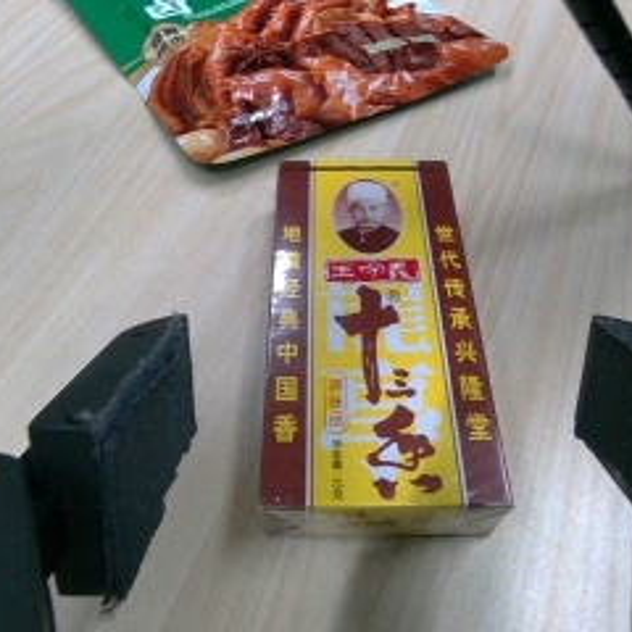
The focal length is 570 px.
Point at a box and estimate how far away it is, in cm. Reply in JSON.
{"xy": [380, 430], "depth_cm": 13.9}
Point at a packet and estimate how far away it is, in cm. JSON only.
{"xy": [256, 72], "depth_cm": 24.6}
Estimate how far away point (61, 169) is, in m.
0.23
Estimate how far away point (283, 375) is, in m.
0.15
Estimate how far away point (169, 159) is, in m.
0.23
